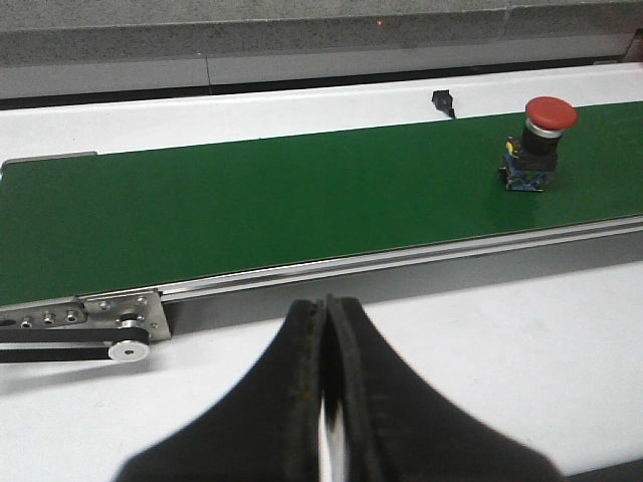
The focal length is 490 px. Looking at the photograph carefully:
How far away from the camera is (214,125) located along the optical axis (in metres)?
0.583

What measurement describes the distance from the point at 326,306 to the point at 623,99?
686mm

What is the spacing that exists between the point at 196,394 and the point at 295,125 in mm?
335

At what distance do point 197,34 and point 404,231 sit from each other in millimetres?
344

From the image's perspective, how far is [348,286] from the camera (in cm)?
43.8

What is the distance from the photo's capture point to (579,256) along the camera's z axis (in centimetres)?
46.8

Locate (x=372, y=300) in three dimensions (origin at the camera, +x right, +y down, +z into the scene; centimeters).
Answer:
(4.4, 7.1, 42.9)

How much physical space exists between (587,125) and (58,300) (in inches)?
19.08

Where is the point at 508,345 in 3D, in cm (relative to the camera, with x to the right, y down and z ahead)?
(15.2, 10.4, 40.4)

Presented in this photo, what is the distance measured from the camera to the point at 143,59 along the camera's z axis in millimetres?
574

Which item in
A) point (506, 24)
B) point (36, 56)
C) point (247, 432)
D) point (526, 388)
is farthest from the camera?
point (506, 24)

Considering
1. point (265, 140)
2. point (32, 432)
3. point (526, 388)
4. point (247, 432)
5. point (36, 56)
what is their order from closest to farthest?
point (247, 432) < point (32, 432) < point (526, 388) < point (265, 140) < point (36, 56)

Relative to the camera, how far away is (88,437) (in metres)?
0.344

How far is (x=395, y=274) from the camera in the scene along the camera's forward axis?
0.448m

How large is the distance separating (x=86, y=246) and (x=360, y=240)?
20.5cm

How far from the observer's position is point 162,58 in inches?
22.75

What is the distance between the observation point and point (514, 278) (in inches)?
17.68

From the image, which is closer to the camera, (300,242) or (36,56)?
(300,242)

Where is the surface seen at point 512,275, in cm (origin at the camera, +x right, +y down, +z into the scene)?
(17.4, 5.2, 45.2)

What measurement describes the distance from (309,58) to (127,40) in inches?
8.31

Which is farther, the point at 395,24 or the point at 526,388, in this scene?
the point at 395,24

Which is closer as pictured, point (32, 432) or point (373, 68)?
point (32, 432)

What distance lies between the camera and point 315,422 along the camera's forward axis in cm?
7.1
